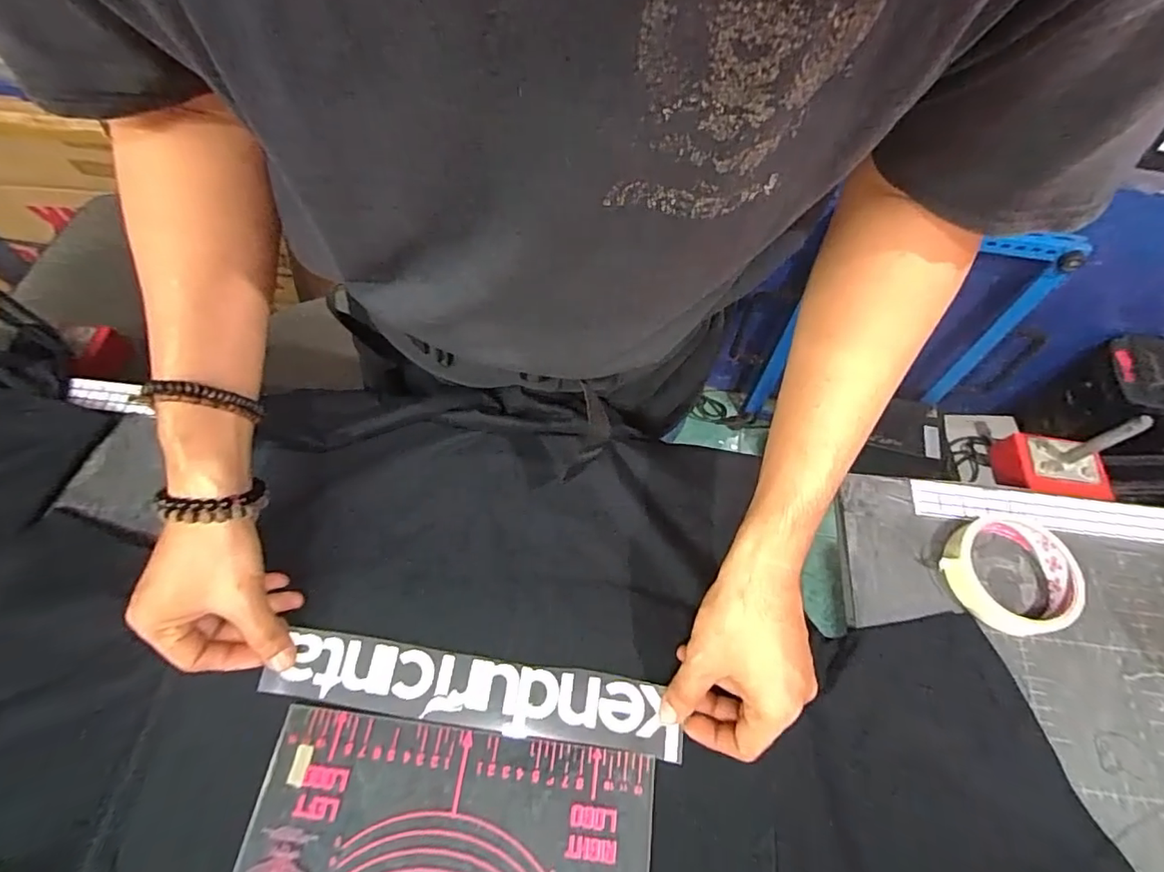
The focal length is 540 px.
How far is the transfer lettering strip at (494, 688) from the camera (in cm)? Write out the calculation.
Endpoints: (265, 672), (681, 741)
Real size ≈ 30.3 cm
Apparent size = sqrt((681 - 265)^2 + (741 - 672)^2) = 422 px
Depth = focal length * real size / apparent size = 540 * 30.3 / 422 = 38.8 cm
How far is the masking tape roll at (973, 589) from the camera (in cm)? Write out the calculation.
Endpoints: (942, 576), (1084, 576)
Real size ≈ 11.3 cm
Apparent size = 1084 - 942 = 142 px
Depth = focal length * real size / apparent size = 540 * 11.3 / 142 = 43.0 cm
